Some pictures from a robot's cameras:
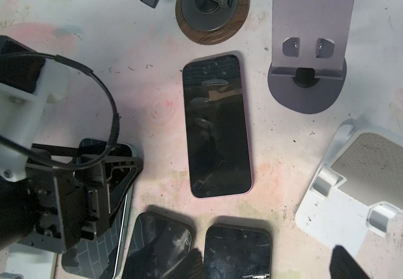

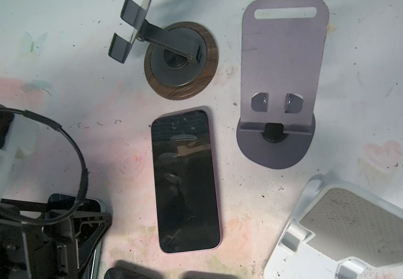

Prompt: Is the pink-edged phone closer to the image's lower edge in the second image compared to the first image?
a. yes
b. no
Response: a

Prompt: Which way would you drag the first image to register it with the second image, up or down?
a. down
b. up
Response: a

